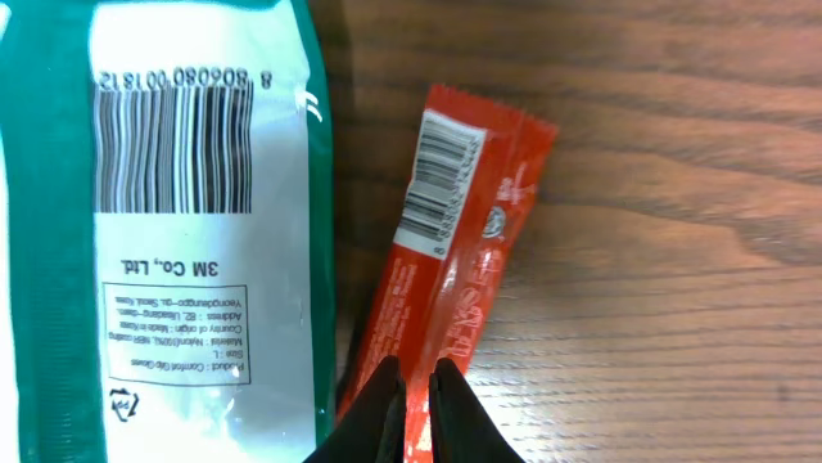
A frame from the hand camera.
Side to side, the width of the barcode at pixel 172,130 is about 3.4 centimetres.
